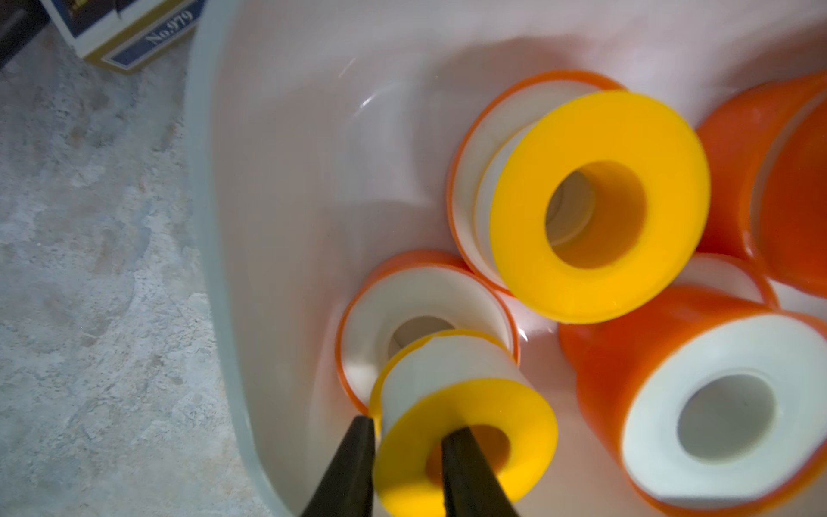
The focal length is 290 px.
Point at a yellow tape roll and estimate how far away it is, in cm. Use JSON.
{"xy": [613, 135], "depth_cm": 7.2}
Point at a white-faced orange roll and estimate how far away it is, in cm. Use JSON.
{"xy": [702, 379], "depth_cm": 8.7}
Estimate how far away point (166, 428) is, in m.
0.164
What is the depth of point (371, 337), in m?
0.114
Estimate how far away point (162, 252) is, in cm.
13.9
